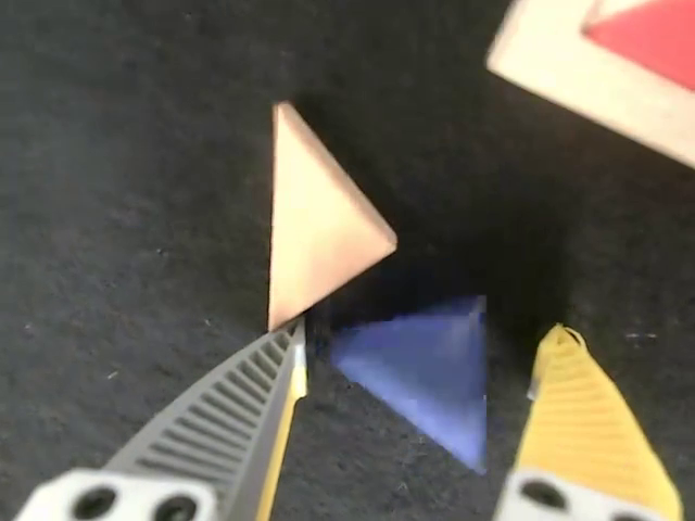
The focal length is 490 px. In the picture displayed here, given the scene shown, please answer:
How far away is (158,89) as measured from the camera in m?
0.10

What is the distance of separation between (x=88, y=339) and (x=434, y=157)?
9.2 centimetres

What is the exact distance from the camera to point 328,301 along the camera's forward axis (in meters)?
0.12

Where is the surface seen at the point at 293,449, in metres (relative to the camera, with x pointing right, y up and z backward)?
(-0.011, -0.053, -0.133)

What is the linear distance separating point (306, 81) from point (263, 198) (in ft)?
0.08

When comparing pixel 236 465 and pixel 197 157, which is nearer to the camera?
pixel 236 465

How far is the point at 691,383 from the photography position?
115 mm

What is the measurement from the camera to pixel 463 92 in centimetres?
9.3

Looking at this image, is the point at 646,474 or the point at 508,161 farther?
the point at 508,161

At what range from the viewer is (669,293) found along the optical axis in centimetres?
10.7

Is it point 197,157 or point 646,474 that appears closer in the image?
point 646,474

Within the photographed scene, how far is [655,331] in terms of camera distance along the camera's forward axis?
0.364ft

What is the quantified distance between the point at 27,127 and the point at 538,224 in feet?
0.35

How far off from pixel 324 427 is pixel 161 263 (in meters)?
0.06

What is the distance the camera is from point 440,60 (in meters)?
0.09

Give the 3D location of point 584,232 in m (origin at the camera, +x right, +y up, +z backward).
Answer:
(0.052, 0.004, -0.103)

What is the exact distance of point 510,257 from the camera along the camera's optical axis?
0.11 metres

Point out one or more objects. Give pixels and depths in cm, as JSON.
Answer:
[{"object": "tan triangle", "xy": [316, 228], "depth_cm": 10.1}, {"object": "dark blue triangle", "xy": [424, 375], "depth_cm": 11.0}]
